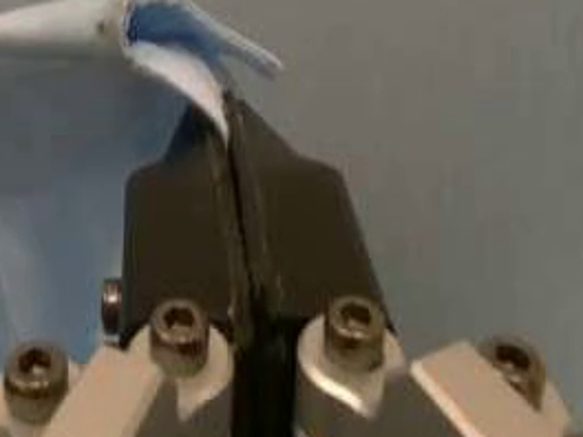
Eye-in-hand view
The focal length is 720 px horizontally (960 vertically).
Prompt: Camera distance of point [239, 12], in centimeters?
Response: roughly 47.6 cm

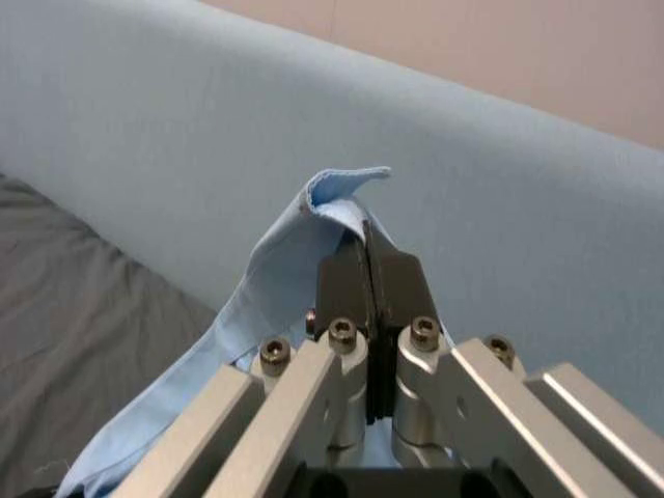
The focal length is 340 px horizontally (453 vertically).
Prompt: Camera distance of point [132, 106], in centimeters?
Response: roughly 59.2 cm

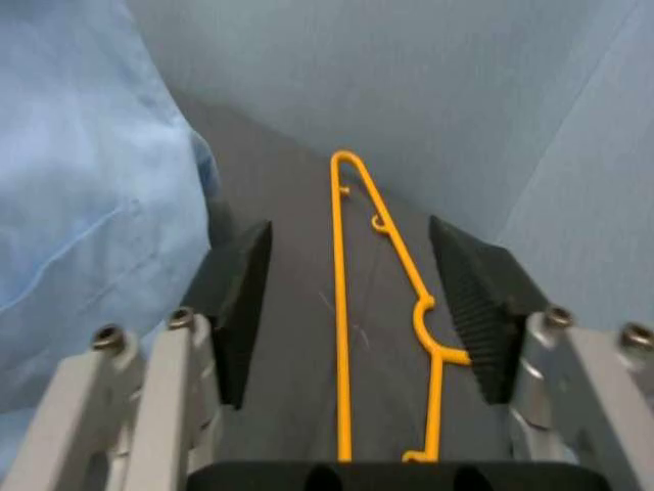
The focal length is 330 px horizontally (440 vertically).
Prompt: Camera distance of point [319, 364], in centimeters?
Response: roughly 30.8 cm

